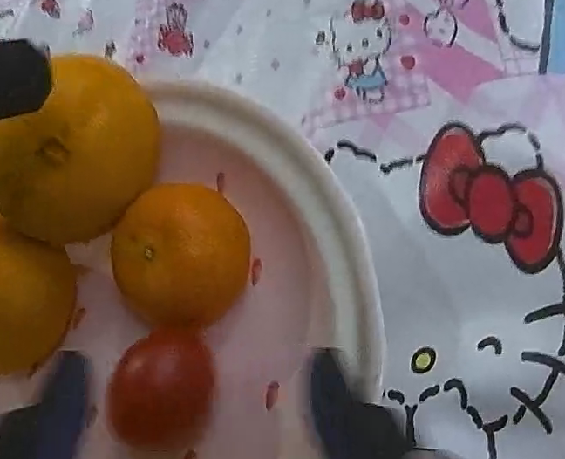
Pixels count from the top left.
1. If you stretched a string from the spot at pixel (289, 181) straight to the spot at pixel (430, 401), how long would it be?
7 cm.
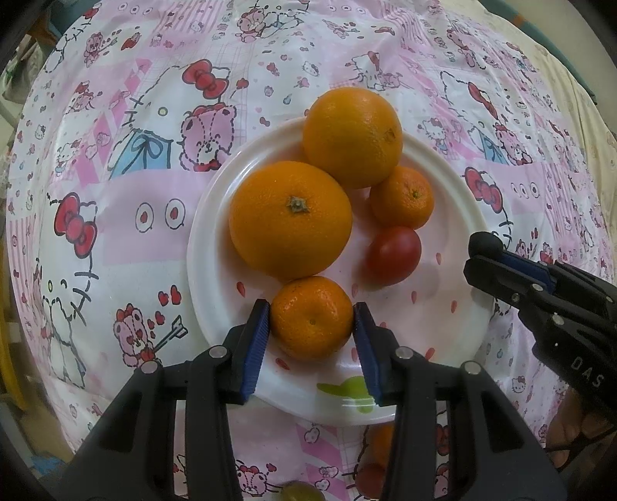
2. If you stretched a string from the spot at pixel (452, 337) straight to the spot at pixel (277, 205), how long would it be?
14 cm.
